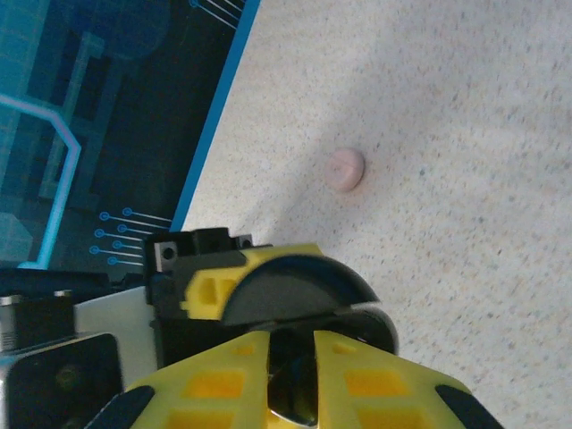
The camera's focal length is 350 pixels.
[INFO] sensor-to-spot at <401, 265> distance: 33 centimeters
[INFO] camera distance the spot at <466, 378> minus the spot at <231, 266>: 13 centimeters
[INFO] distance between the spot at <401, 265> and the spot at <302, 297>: 26 centimeters
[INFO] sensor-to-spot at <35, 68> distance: 56 centimeters
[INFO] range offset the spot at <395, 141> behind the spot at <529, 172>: 10 centimeters
